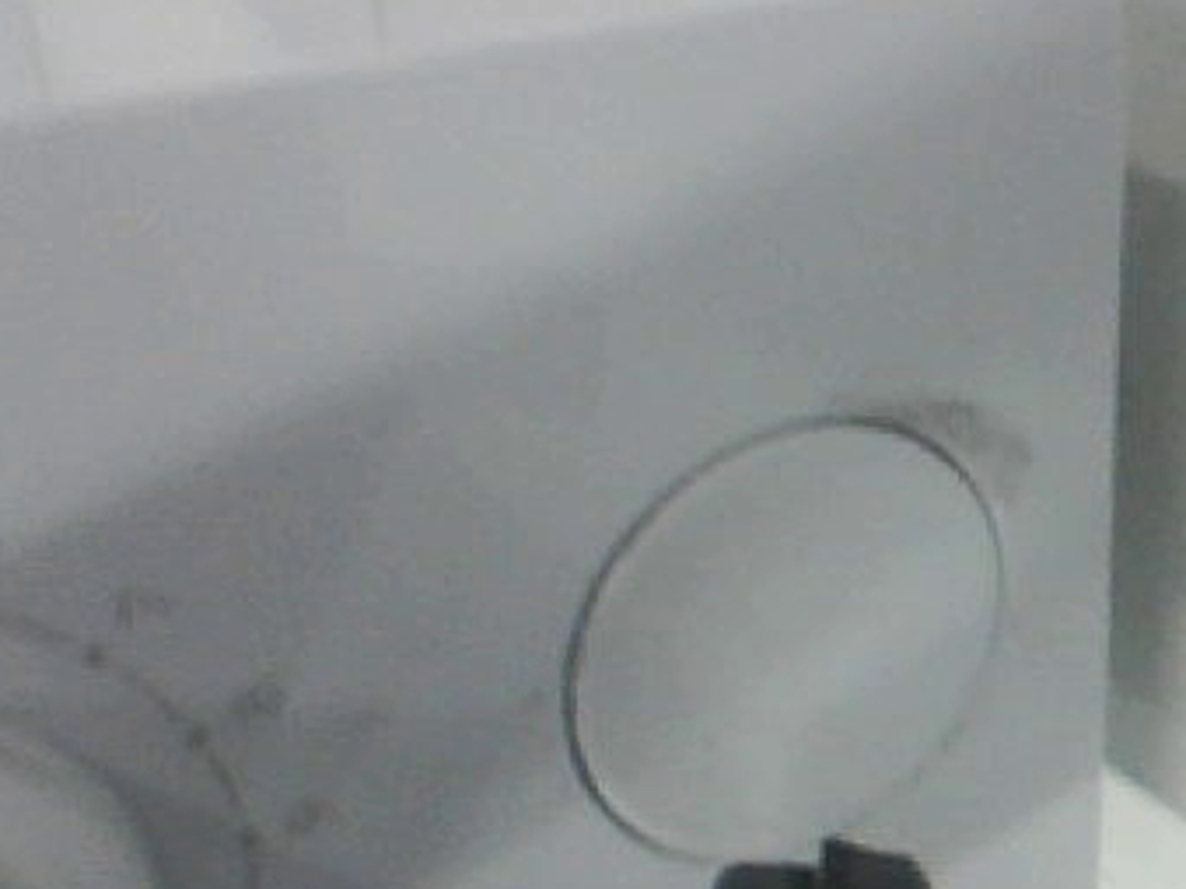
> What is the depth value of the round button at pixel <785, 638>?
approx. 5.1 in
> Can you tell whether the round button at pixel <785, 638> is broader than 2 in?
no
